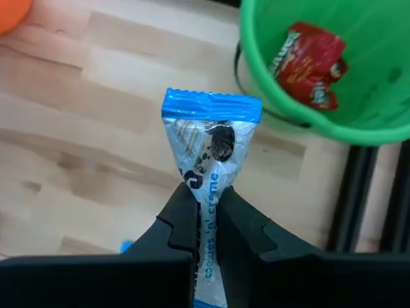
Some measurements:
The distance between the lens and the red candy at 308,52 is 10.9 inches.
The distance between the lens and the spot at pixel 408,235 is 11.7 inches.
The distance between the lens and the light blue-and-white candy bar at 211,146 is 3.6 inches.
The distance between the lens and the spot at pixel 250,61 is 7.5 inches.
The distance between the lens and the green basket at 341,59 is 11.4 inches.
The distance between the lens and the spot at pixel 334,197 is 12.4 inches.
